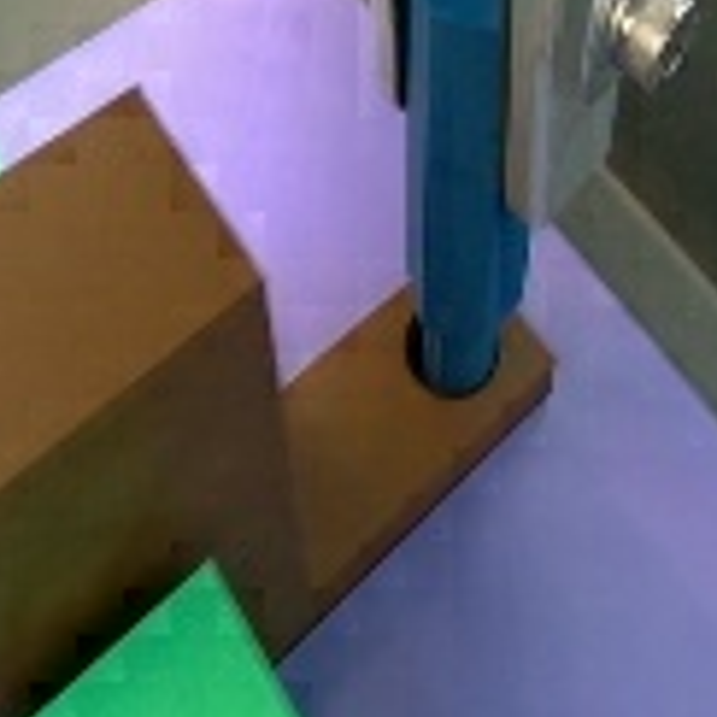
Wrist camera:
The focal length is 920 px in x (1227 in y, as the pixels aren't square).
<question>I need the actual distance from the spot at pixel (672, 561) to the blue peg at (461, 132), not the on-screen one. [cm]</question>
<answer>8.0 cm</answer>
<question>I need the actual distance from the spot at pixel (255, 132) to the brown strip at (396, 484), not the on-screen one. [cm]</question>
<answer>8.3 cm</answer>
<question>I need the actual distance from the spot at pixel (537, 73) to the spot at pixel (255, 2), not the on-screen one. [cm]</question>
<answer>13.8 cm</answer>
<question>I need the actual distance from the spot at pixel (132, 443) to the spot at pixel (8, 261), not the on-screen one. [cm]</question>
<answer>2.1 cm</answer>
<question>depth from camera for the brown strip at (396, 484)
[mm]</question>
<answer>173 mm</answer>
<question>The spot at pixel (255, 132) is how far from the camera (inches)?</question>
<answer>8.7 in</answer>
